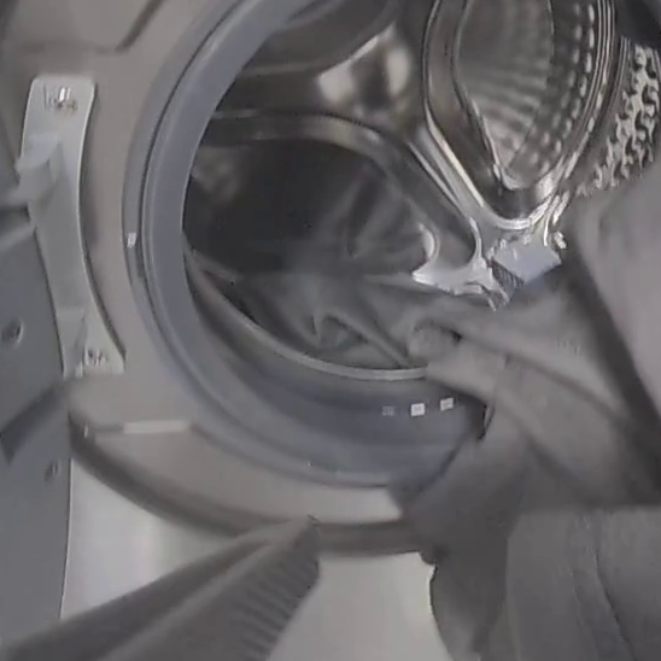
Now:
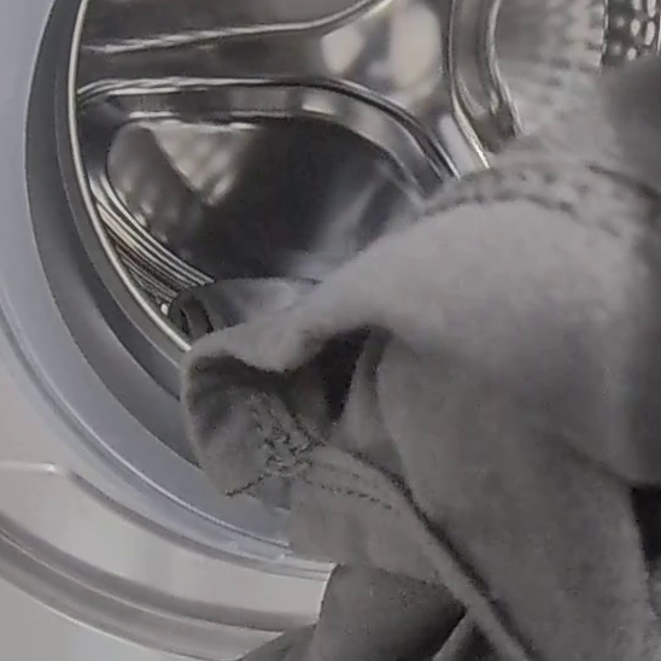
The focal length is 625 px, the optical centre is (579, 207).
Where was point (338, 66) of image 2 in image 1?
[331, 98]
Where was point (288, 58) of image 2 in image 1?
[290, 94]
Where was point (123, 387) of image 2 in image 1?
[231, 366]
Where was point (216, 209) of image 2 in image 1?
[225, 207]
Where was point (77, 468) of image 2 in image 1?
[200, 422]
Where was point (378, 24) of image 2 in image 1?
[364, 64]
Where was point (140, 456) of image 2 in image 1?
[245, 410]
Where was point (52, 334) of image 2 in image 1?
[193, 336]
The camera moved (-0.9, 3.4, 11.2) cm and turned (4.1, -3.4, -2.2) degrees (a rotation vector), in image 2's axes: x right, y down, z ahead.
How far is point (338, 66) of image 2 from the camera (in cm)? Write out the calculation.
Same point in image 1: (331, 98)
Lens distortion: too large to triangulate
Depth ≈ 41.1 cm
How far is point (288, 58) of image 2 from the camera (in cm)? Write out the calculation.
Same point in image 1: (290, 94)
Lens distortion: too large to triangulate
Depth ≈ 39.4 cm
